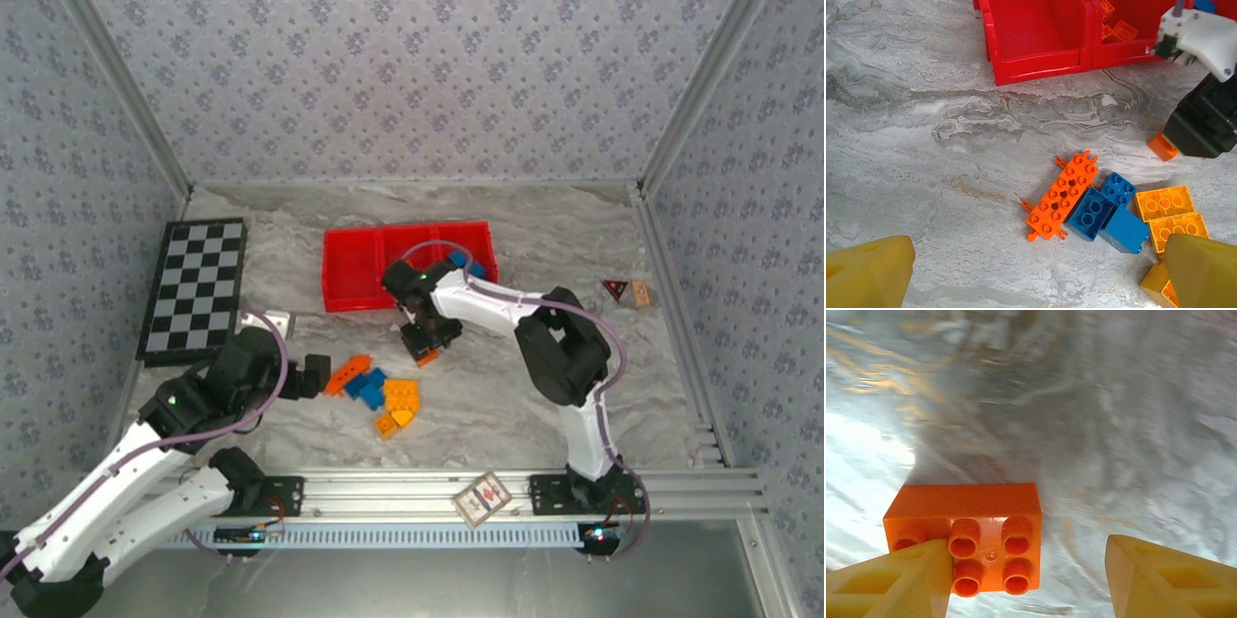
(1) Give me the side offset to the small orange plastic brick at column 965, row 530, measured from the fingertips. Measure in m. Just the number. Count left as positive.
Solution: +0.019
